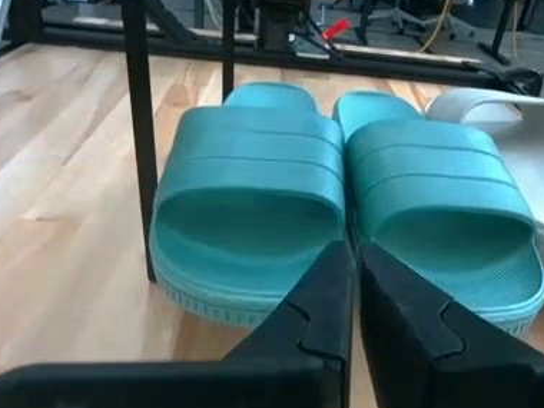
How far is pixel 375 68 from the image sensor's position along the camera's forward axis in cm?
71.2

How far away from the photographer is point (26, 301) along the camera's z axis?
29.1cm

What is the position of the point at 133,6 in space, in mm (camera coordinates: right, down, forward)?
(-63, -91, 217)

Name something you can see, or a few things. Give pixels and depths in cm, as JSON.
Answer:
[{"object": "teal toes", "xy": [301, 162], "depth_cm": 24.7}]

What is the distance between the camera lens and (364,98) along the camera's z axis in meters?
0.391

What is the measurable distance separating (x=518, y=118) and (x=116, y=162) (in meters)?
0.346

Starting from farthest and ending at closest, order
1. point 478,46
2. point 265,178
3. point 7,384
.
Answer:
point 478,46 > point 265,178 > point 7,384

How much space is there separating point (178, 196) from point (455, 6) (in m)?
5.137

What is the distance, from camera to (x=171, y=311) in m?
0.292

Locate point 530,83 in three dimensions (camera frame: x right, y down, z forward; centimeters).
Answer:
(41.2, -19.1, 69.5)

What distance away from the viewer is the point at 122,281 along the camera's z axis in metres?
0.310

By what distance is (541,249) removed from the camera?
25.1 centimetres

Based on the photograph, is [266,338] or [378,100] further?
[378,100]

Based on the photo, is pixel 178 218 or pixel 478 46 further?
pixel 478 46

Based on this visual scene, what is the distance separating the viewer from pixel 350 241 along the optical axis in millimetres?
253

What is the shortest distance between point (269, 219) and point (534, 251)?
0.140 metres

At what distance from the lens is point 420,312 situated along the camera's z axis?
2.79 inches

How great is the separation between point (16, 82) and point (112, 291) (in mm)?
393
